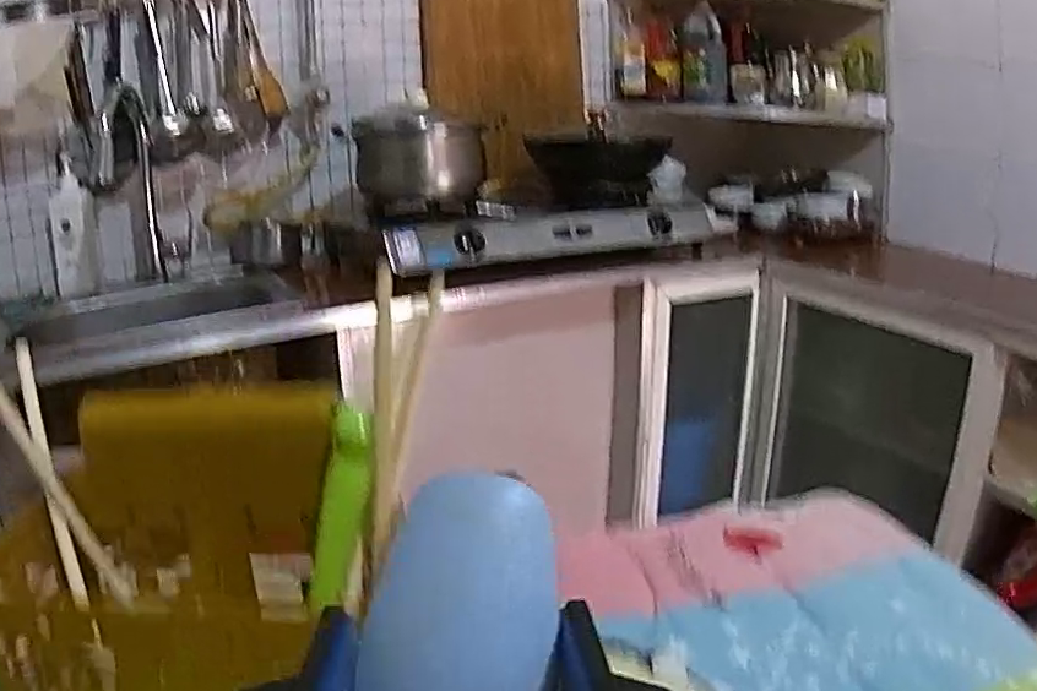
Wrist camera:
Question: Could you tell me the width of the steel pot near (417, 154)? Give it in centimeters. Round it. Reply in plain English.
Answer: The width across the steel pot near (417, 154) works out to 23 cm.

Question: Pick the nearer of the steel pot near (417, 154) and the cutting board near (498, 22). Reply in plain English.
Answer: Between the cutting board near (498, 22) and the steel pot near (417, 154), the nearer to the camera turns out to be the steel pot.

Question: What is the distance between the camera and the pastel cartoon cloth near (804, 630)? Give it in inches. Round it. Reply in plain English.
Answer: The pastel cartoon cloth near (804, 630) has a depth from the camera of 14 in.

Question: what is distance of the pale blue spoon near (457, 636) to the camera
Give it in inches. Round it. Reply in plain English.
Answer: From where the picture was taken, the pale blue spoon near (457, 636) is about 4 in away.

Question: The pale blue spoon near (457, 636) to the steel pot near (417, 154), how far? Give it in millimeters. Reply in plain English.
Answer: The segment joining the pale blue spoon near (457, 636) and the steel pot near (417, 154) has a length of 1263 mm.

